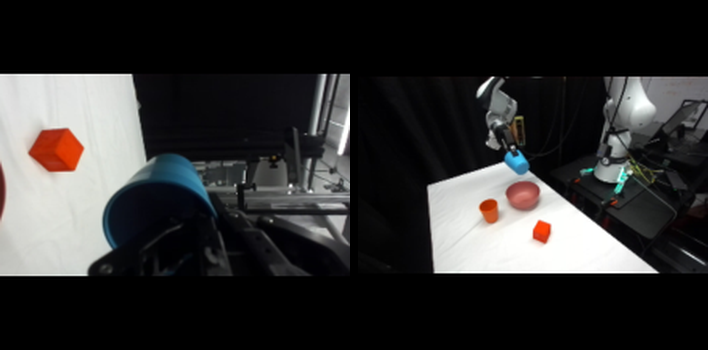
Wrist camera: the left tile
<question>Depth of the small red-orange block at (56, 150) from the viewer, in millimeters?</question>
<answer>About 312 mm.</answer>
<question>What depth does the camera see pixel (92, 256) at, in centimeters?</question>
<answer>About 46.3 cm.</answer>
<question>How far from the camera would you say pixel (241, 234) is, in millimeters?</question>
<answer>About 91 mm.</answer>
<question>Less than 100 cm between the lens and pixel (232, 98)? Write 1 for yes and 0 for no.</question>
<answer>0</answer>
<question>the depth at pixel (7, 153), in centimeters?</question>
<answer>About 28.4 cm.</answer>
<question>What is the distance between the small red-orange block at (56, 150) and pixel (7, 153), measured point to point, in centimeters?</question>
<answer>About 6.3 cm.</answer>
